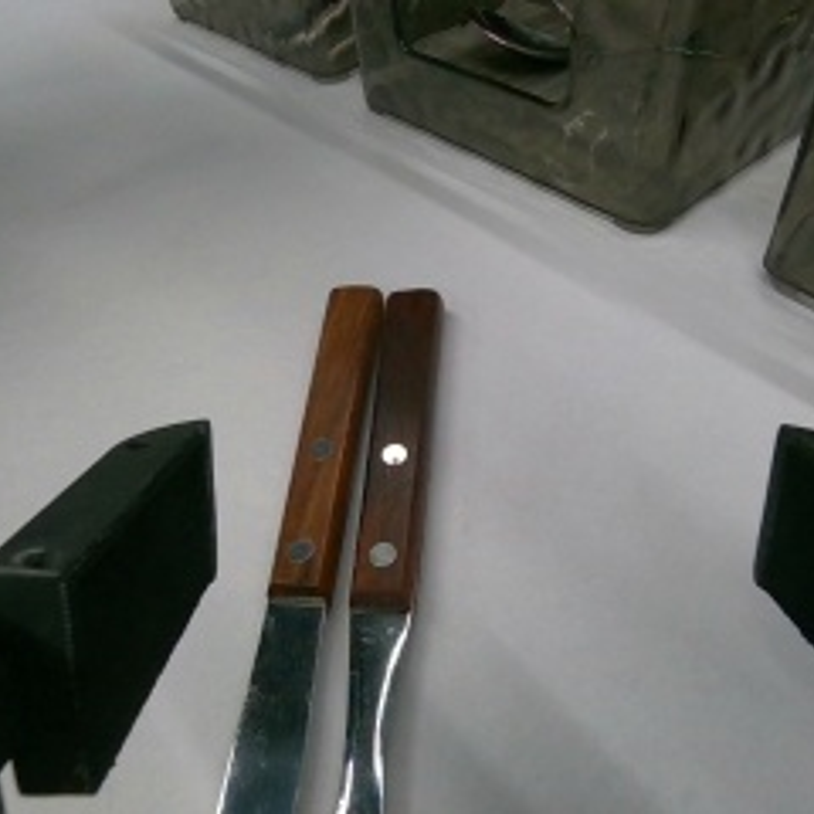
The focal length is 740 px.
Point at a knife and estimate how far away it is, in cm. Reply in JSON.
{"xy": [266, 758], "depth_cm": 13.4}
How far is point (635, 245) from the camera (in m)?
0.229
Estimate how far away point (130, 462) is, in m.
0.084
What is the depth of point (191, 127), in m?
0.320
